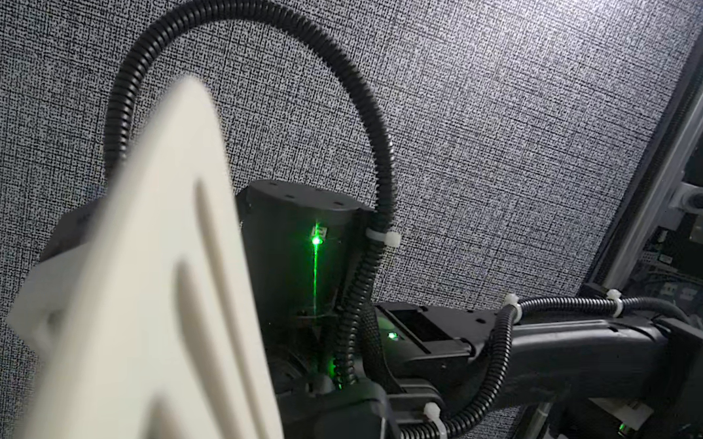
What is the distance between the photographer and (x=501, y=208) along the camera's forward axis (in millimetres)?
707

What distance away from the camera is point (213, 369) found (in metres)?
0.062

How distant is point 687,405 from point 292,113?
1.502ft

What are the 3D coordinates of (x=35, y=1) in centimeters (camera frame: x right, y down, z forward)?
(-35.5, -23.0, 45.0)

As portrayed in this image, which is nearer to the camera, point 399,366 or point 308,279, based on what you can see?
point 308,279

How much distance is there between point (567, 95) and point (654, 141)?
0.167 m

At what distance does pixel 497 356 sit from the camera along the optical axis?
286 millimetres

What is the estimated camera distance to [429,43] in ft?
2.007

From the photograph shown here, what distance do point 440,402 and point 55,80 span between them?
20.37 inches

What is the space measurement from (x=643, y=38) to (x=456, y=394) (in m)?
0.629

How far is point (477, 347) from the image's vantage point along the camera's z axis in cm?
28.8

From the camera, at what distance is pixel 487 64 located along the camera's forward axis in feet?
2.117

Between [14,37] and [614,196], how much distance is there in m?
0.847

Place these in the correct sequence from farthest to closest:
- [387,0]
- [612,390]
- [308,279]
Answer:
[387,0] > [612,390] > [308,279]

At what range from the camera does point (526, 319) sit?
340 millimetres

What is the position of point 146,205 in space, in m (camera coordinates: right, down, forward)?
(-0.025, -0.002, 0.051)

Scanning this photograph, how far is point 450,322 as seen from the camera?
11.98 inches

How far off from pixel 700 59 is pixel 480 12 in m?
0.338

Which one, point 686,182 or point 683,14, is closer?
point 683,14

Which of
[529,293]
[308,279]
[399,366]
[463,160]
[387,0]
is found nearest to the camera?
[308,279]

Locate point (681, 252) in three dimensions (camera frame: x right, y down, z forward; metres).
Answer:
(0.503, 0.053, 0.808)

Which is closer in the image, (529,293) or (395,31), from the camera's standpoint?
(395,31)

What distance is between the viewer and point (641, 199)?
0.765m
